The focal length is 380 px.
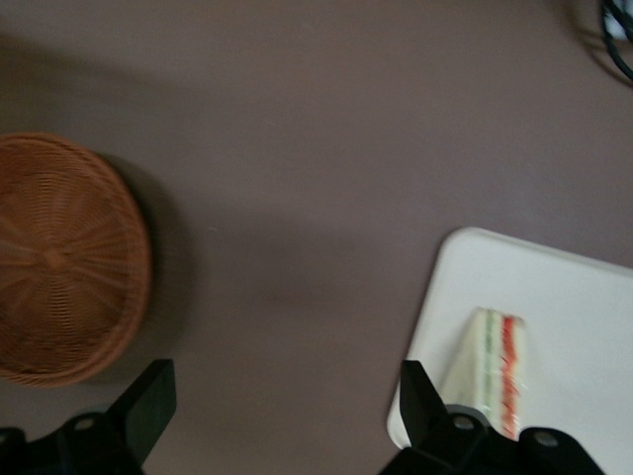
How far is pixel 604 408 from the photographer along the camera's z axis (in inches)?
16.14

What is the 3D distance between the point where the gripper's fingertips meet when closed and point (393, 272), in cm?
28.7

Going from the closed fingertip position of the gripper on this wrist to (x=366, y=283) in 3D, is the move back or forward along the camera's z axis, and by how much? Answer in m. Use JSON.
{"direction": "forward", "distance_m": 0.275}

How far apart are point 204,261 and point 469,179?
0.319 meters

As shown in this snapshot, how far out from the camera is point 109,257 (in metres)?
0.464

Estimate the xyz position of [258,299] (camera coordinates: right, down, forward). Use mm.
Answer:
(-72, 68, 458)

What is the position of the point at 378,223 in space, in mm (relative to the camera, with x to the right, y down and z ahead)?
(67, -22, 432)

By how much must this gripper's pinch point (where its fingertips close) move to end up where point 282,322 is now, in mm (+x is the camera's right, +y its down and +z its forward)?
(-32, 42, 293)

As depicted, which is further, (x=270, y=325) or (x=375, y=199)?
(x=270, y=325)

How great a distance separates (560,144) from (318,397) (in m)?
0.386

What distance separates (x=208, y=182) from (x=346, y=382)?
288 millimetres

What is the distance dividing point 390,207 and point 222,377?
0.290 metres

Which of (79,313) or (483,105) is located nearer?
(483,105)

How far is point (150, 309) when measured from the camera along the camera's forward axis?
47.8cm

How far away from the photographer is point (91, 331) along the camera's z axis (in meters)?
0.475

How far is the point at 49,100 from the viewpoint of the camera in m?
0.480

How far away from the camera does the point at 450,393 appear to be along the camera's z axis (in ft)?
1.398

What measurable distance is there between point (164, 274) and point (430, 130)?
35.6 centimetres

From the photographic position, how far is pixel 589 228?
400 mm

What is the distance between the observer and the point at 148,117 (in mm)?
462

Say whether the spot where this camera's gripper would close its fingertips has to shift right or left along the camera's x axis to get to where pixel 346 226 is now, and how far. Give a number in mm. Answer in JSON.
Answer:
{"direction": "right", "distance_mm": 43}

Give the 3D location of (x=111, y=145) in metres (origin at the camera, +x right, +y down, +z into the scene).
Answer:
(-0.257, -0.119, 0.472)

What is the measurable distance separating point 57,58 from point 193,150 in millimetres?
212

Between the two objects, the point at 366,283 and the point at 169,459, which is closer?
the point at 366,283

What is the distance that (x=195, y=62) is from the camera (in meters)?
0.450
